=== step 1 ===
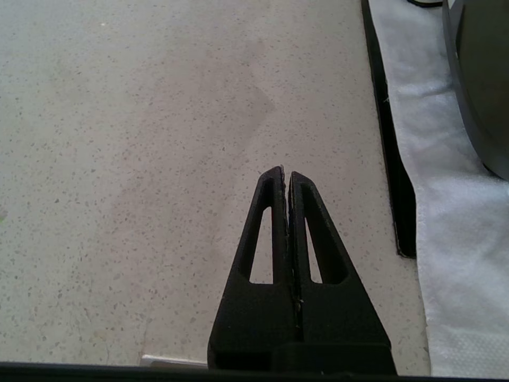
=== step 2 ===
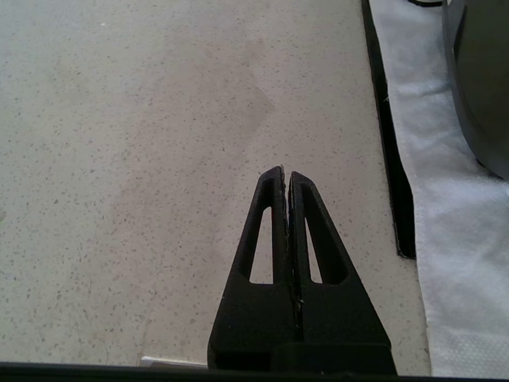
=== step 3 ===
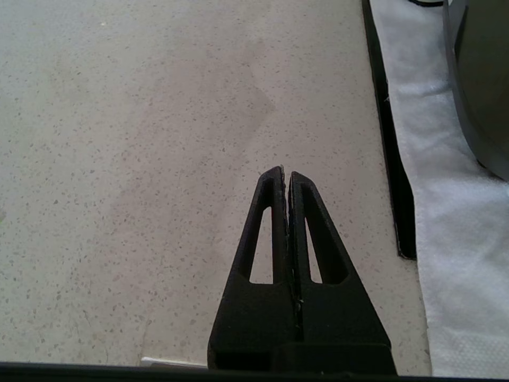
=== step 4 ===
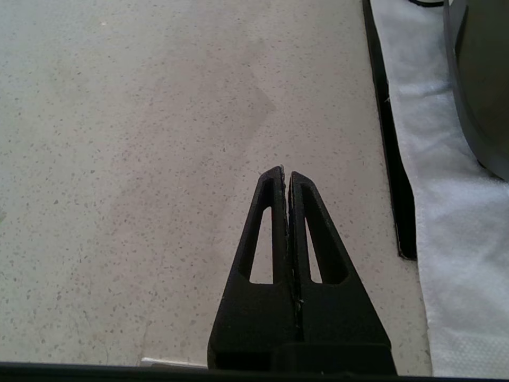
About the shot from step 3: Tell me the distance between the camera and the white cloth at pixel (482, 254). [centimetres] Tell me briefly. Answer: About 31.4 centimeters.
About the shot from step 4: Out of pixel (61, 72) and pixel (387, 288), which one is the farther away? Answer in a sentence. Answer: Pixel (61, 72) lies farther out.
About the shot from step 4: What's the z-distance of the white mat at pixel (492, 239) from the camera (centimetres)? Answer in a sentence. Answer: It's roughly 32.0 centimeters from the lens.
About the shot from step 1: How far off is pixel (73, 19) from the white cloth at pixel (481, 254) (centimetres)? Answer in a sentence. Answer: I get 60.3 centimeters.
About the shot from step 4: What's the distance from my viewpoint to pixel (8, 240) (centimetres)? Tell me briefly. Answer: About 31.6 centimeters.
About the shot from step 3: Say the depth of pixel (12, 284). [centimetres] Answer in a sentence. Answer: The camera is 29.4 centimeters from pixel (12, 284).
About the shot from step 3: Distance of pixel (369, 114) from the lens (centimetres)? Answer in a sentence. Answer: I'd estimate 41.8 centimeters.
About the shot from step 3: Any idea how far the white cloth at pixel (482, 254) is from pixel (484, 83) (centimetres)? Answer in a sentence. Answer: The distance is about 15.1 centimeters.
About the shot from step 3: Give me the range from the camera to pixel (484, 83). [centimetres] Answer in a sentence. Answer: I'd say 29.8 centimeters.
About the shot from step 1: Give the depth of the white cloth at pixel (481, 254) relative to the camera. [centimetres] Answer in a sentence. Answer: It's about 31.5 centimeters away.
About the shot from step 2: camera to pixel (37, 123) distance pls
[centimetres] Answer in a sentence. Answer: It's about 39.4 centimeters away.
